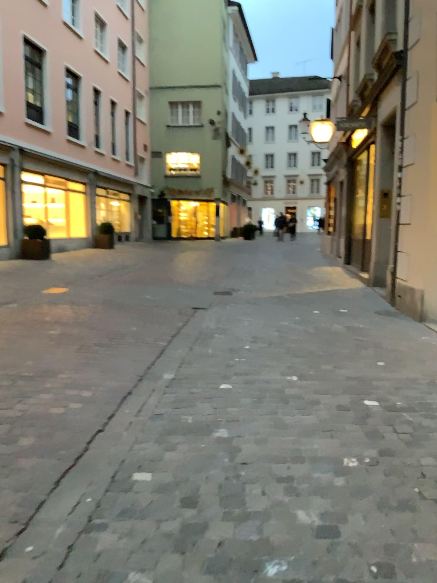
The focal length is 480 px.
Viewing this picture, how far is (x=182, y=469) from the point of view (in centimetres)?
244

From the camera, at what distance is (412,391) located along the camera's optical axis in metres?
3.42

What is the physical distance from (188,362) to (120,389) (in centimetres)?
82

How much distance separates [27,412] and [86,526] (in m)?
1.30

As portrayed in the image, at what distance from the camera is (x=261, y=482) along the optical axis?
2.30m

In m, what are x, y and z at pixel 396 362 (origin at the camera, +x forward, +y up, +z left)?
(4.12, -0.65, -1.52)

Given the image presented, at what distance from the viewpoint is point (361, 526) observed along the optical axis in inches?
77.0

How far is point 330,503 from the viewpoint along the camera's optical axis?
6.95 feet

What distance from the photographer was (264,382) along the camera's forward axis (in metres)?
3.70

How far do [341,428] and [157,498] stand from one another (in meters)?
1.24

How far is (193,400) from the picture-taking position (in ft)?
11.0

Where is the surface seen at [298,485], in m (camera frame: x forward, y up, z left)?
(2.28, -0.94, -0.38)

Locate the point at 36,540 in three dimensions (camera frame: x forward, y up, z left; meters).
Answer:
(1.91, -1.01, 0.72)

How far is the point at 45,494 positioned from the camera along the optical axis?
222cm

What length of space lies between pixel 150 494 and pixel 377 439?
4.32 feet

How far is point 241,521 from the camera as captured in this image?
2.00 metres
